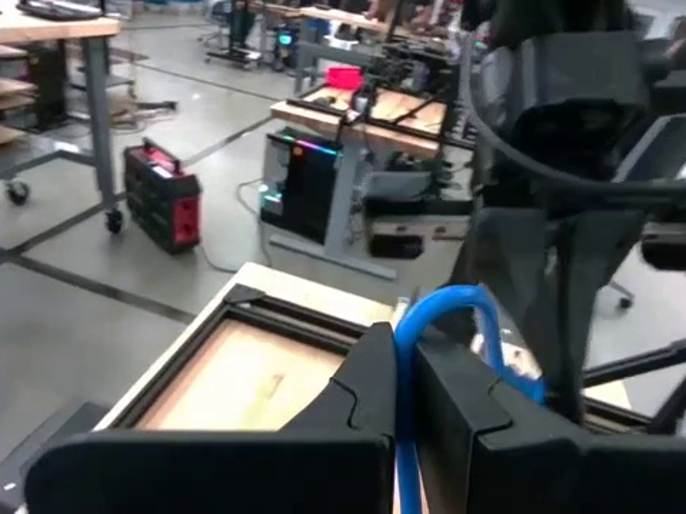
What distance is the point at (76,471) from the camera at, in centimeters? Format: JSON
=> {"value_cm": 4}
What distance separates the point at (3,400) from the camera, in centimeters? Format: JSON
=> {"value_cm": 145}
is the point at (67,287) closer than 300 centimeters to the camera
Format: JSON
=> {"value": true}
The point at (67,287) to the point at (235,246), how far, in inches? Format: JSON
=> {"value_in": 31}
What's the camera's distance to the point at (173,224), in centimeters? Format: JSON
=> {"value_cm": 220}
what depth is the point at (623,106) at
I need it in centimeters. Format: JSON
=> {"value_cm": 18}
